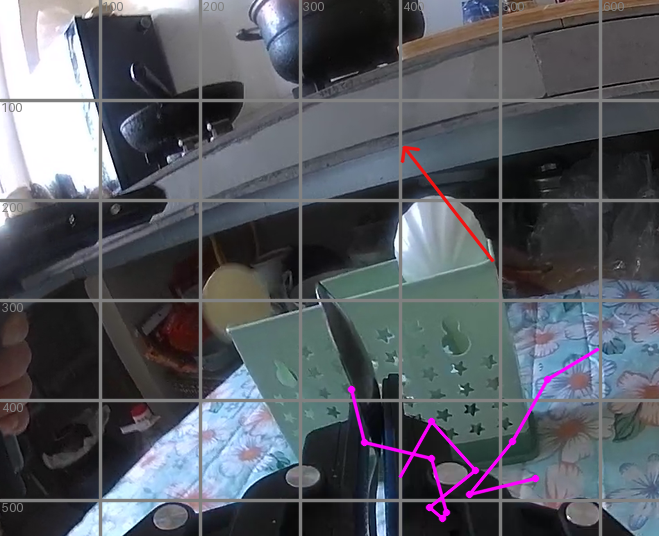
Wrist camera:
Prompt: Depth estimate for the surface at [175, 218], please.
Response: Along the camera's viewing axis, the surface at [175, 218] is 593 millimeters out.

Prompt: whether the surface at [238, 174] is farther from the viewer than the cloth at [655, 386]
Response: Yes.

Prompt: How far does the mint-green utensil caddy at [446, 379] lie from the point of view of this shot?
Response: In this image, the depth of the mint-green utensil caddy at [446, 379] is roughly 241 millimeters.

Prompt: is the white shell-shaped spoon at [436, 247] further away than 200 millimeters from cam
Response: Yes.

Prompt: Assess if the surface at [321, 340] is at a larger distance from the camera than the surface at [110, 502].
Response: No.

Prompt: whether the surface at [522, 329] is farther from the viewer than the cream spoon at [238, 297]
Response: Yes.

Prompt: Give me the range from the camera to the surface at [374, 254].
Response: As far as I can tell, the surface at [374, 254] is 902 millimeters from the camera.

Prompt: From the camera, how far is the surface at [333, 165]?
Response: The surface at [333, 165] is at a depth of 438 millimeters.

